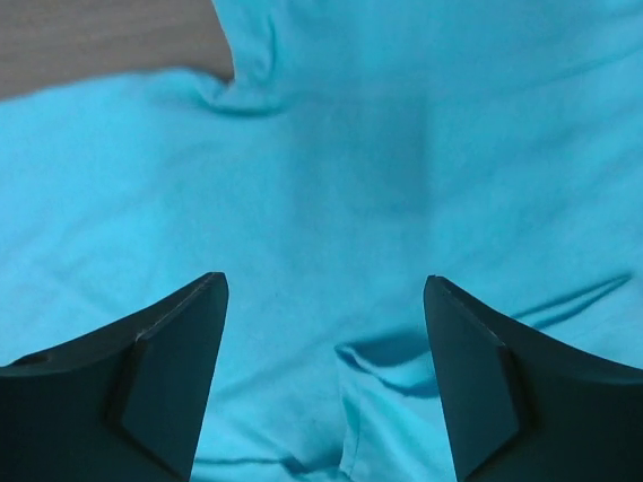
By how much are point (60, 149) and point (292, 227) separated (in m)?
0.141

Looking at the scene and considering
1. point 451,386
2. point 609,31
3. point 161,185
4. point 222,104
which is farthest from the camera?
point 161,185

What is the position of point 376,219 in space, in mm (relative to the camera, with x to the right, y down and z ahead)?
(27, -11, 216)

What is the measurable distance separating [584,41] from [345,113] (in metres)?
0.104

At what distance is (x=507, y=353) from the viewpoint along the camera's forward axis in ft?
0.267

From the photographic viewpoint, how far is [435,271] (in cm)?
21.5

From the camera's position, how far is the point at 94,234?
0.258m

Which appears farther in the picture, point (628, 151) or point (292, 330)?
point (292, 330)

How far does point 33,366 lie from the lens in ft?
0.229

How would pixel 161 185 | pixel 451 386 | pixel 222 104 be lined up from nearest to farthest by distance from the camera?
pixel 451 386
pixel 222 104
pixel 161 185

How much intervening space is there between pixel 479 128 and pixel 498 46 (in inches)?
1.35

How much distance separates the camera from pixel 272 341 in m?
0.248

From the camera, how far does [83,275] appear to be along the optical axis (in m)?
0.268

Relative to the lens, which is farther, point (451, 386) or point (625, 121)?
point (625, 121)

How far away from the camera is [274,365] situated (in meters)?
0.251

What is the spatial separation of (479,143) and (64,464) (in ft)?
0.608

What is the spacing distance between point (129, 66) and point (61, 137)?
0.196 ft

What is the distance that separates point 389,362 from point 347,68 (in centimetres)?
14.9

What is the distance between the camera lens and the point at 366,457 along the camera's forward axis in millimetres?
253

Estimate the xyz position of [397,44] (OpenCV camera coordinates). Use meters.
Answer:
(0.034, -0.087, 0.193)

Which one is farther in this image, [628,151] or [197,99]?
[197,99]

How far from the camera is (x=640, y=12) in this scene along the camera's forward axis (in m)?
0.169

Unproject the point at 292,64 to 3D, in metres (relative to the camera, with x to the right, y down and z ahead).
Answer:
(-0.014, -0.083, 0.205)
